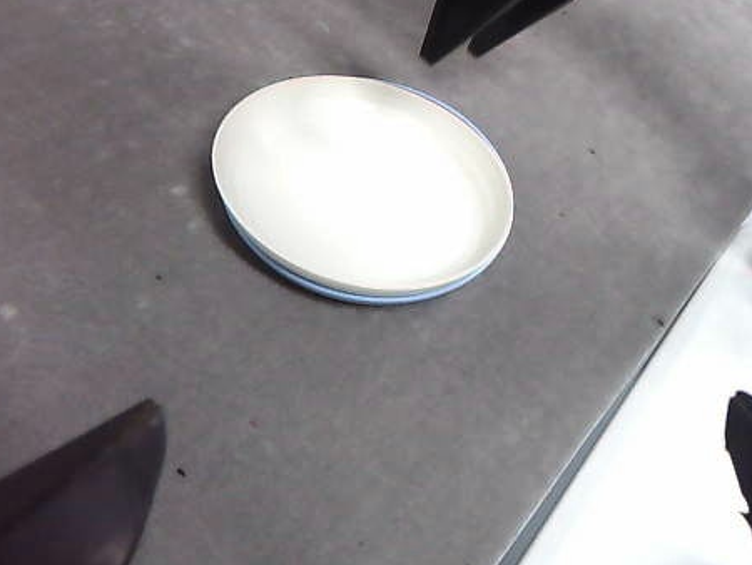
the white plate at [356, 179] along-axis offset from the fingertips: 0.41 m
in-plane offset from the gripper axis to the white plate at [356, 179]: 0.07 m to the left, then 0.08 m down
